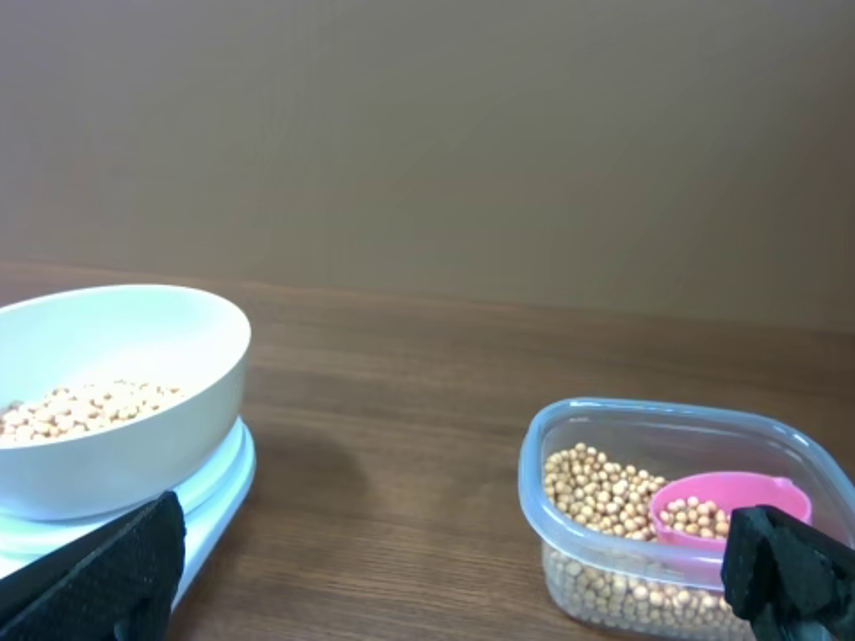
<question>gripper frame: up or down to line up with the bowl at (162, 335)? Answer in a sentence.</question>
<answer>To aim directly at the bowl at (162, 335), the end effector must shift, in its own frame, down.</answer>
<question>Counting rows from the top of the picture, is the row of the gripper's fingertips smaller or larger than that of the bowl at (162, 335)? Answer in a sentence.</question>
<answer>The row number is larger for the gripper's fingertips.</answer>
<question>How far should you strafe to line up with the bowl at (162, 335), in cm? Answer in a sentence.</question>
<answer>Laterally, the bowl at (162, 335) lies away from the gripper tips by 20.0 cm to the left.</answer>
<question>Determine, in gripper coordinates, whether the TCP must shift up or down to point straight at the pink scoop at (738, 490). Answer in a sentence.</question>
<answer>To aim directly at the pink scoop at (738, 490), the end effector must shift, in its own frame, down.</answer>
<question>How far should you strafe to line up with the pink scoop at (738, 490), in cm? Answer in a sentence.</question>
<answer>Laterally, the pink scoop at (738, 490) lies away from the gripper tips by 14.6 cm to the right.</answer>
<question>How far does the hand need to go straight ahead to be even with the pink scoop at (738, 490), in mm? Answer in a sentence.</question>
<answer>Projected onto the approach axis, the distance from the fingertips to the pink scoop at (738, 490) comes to 173 mm.</answer>
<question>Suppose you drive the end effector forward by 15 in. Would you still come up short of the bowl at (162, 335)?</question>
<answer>no</answer>
